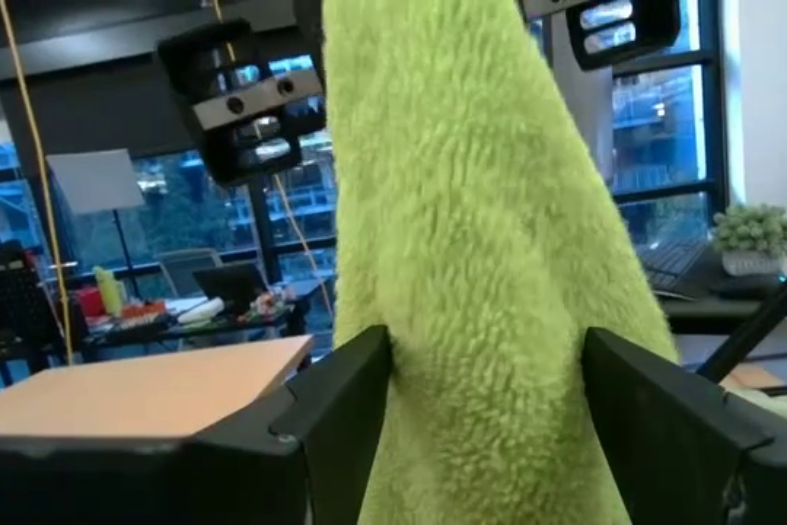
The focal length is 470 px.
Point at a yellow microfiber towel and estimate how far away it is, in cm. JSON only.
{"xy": [488, 264], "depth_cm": 9.7}
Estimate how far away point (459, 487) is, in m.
0.10
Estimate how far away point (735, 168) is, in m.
3.12
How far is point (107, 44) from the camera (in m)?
3.09
